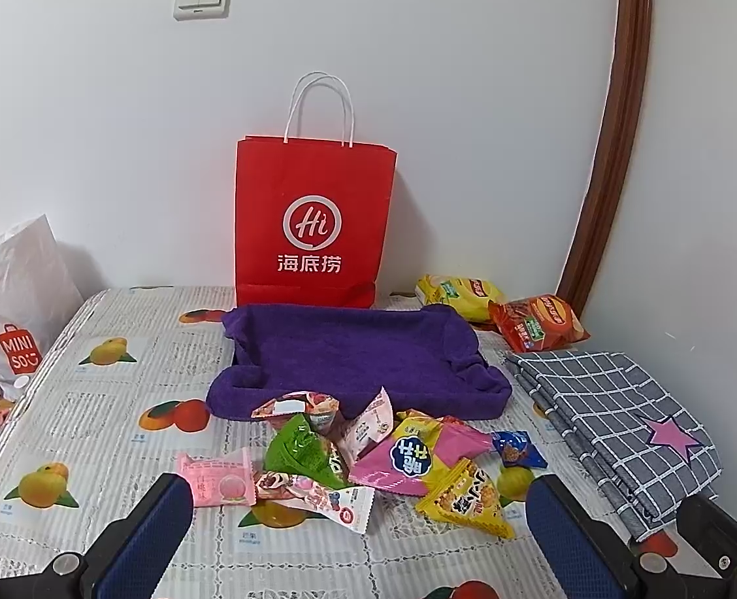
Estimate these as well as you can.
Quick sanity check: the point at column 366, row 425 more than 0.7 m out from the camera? no
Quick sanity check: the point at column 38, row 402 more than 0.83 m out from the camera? no
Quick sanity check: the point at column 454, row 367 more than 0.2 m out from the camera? yes
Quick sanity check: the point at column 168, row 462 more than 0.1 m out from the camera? yes
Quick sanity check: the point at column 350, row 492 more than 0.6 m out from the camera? no
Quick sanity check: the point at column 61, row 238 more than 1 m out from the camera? no
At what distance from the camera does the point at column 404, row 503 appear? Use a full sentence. From where the picture was taken, the point at column 404, row 503 is about 0.335 m away.
